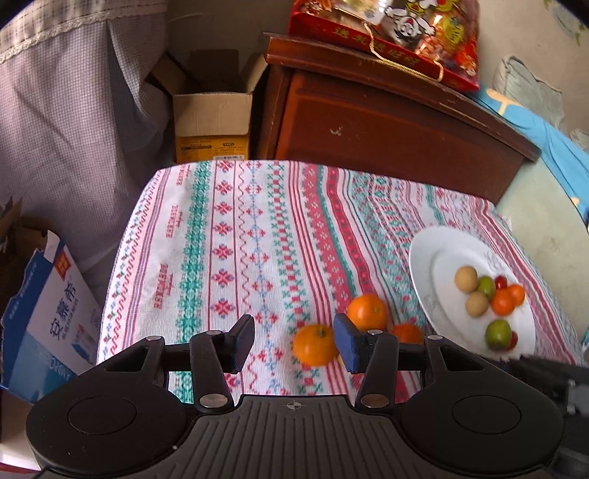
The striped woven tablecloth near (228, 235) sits 25.0 centimetres from the camera.
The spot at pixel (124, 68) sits 23.9 centimetres from the camera.
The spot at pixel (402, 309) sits 23.4 centimetres from the camera.
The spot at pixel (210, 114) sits 37.2 centimetres from the camera.
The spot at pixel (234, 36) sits 48.8 centimetres from the camera.
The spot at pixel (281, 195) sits 29.8 centimetres from the camera.
